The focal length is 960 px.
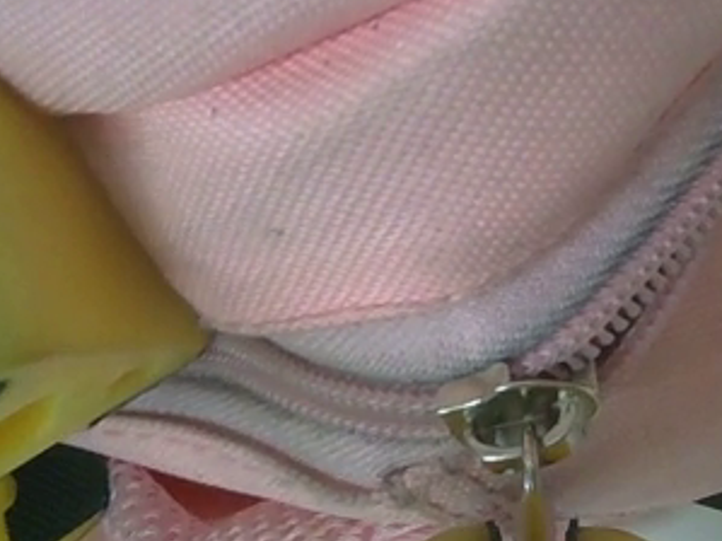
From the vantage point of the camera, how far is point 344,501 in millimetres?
105

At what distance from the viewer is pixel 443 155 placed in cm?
7.6

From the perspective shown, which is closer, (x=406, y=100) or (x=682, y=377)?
(x=406, y=100)

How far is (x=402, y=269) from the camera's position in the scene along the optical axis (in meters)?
0.08

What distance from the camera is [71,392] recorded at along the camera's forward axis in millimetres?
85

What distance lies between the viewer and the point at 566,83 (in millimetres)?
72

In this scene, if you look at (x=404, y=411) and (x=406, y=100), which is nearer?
(x=406, y=100)

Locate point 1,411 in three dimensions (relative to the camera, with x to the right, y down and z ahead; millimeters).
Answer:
(-27, 11, 79)

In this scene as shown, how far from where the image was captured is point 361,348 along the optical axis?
91 millimetres

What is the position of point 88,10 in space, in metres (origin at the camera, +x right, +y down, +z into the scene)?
(-0.021, -0.020, 0.078)

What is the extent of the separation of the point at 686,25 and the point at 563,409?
3.8 cm

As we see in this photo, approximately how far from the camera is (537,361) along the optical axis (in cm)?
8.7

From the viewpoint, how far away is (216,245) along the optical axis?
86 millimetres

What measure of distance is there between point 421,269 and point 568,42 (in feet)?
0.08

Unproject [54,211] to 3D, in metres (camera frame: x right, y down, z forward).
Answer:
(-0.025, -0.005, 0.084)

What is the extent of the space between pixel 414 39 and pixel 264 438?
0.159ft

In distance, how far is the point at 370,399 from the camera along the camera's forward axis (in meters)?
0.09

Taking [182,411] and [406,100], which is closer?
[406,100]

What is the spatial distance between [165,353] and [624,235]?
43 millimetres

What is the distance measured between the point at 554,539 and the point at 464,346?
0.063 feet

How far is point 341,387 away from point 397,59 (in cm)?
3.6
